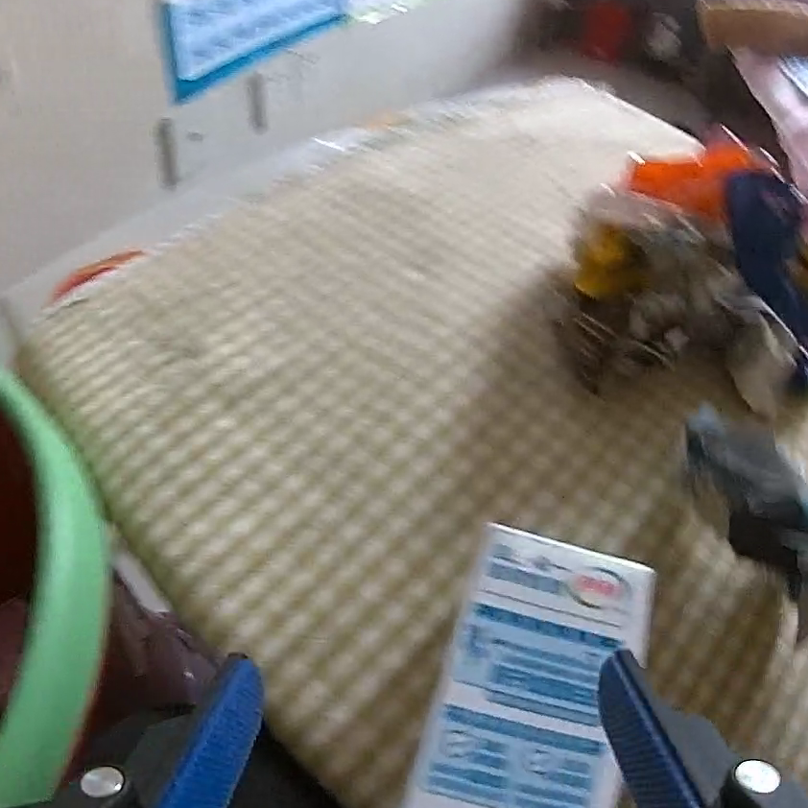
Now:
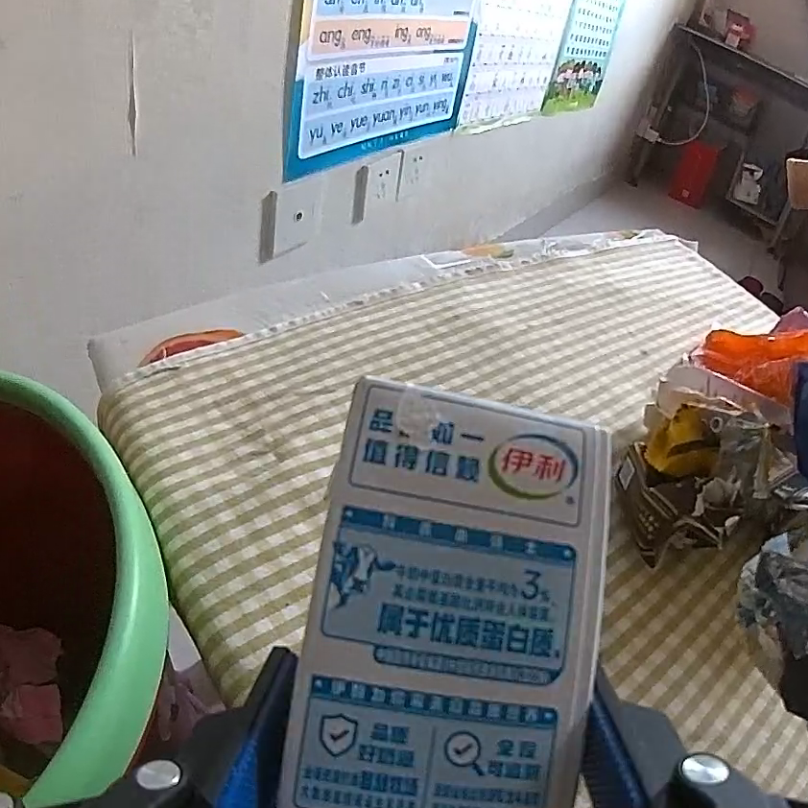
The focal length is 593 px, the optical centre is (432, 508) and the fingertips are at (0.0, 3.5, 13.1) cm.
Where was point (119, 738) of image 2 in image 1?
[58, 715]
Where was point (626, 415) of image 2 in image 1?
[547, 250]
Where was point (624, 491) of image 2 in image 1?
[561, 329]
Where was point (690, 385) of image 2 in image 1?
[613, 211]
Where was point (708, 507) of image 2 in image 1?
[650, 326]
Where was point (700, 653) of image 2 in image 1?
[667, 482]
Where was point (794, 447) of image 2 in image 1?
[734, 260]
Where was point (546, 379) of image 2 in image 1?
[460, 230]
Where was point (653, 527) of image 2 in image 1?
[595, 356]
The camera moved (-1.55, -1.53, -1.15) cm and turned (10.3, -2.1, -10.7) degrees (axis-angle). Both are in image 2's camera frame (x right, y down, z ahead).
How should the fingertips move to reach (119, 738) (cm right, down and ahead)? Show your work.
Match in image 1: (58, 715)
Lens distortion: too large to triangulate
Estimated depth: about 15.3 cm
Right of the camera: about -9.6 cm
Down from the camera: about 7.0 cm
From the fingertips = (right, down, depth) - fingertips = (-9.6, 7.0, 15.3) - (0.0, 3.5, 13.1) = (-9.6, 3.5, 2.2) cm
Between the fingers? no
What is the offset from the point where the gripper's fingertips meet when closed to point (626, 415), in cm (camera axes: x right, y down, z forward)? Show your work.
Match in image 1: (547, 250)
Lens distortion: too large to triangulate
Estimated depth: about 32.2 cm
Right of the camera: about 11.0 cm
Down from the camera: about -5.3 cm
From the fingertips = (right, down, depth) - fingertips = (11.0, -5.3, 32.2) - (0.0, 3.5, 13.1) = (11.0, -8.8, 19.1) cm
Between the fingers? no
